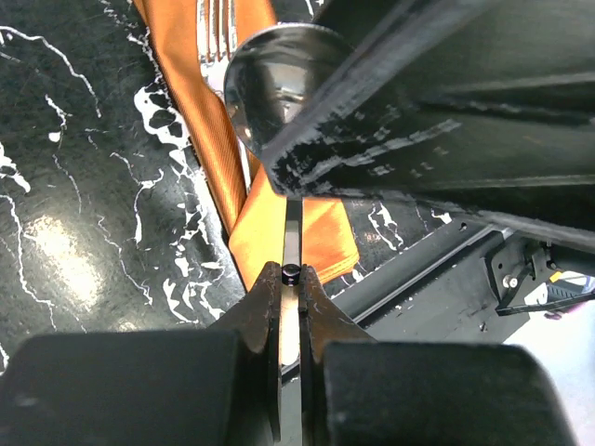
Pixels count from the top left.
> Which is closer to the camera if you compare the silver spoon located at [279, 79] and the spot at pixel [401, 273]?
the silver spoon located at [279, 79]
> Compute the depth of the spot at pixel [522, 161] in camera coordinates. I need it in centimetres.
6.2 centimetres
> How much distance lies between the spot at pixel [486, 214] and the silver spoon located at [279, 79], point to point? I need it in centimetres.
5.6 centimetres
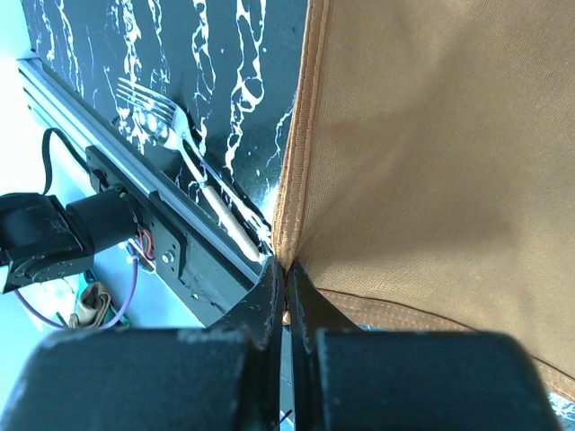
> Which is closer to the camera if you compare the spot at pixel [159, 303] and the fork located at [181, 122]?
the fork located at [181, 122]
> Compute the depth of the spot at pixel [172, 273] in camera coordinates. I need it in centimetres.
41.6 centimetres
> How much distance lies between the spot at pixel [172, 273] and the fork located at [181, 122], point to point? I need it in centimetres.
19.7 centimetres
